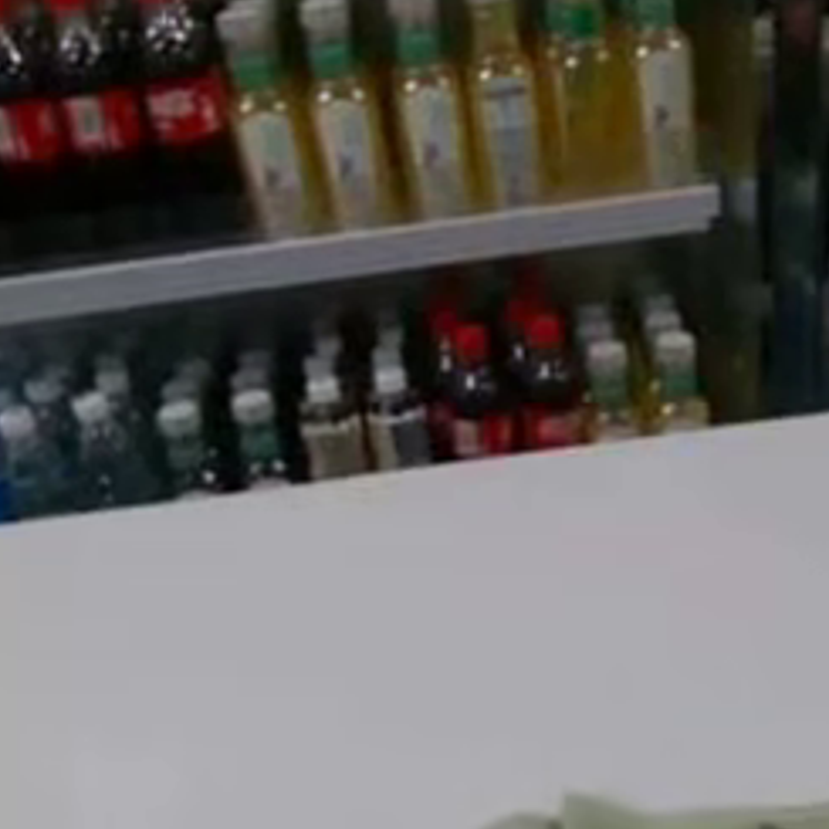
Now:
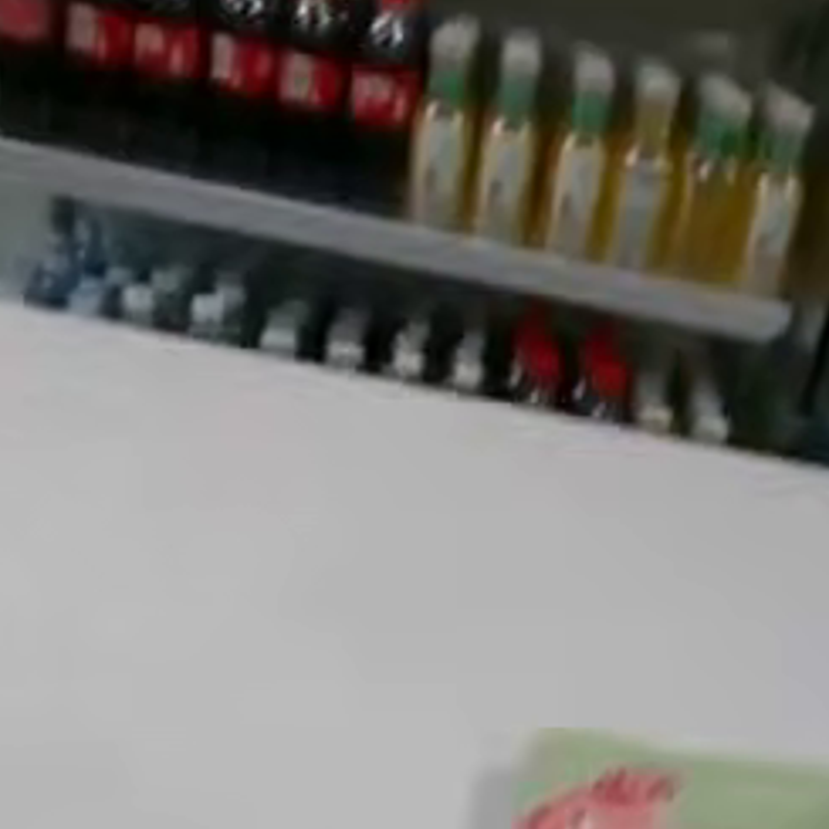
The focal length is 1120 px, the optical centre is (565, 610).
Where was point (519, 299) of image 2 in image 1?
[427, 273]
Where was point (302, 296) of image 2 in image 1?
[201, 352]
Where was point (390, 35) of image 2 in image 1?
[170, 38]
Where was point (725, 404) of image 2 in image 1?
[683, 312]
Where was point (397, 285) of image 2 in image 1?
[298, 300]
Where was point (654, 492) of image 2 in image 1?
[543, 566]
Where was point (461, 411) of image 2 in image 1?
[267, 530]
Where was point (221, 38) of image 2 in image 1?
out of view
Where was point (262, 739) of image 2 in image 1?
out of view
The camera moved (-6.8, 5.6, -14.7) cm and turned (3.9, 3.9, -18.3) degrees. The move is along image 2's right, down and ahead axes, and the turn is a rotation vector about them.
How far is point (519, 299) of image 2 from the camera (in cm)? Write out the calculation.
Match in image 1: (427, 273)
Lens distortion: small
Corrected for the turn = (427, 273) rotated by (-3.9, -3.9, 18.3) degrees = (454, 314)
Shift in x = 454 - 519 = -65 px
Pixels from centre = 454 - 565 = -111 px
Depth = (focal length × move right - pixels from centre × move ahead) / shift = (1120 × (-6.8) - (-111) × (-14.7)) / (-65) = (-7616 - 1631.7) / (-65) = -9247.7 / (-65) = 142.3 cm
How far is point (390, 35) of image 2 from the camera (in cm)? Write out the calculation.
Match in image 1: (170, 38)
Lens distortion: small
Corrected for the turn = (170, 38) rotated by (-3.9, -3.9, 18.3) degrees = (286, 15)
Shift in x = 286 - 390 = -104 px
Pixels from centre = 286 - 565 = -279 px
Depth = (focal length × move right - pixels from centre × move ahead) / shift = (1120 × (-6.8) - (-279) × (-14.7)) / (-104) = (-7616 - 4101.3) / (-104) = -11717.3 / (-104) = 112.7 cm
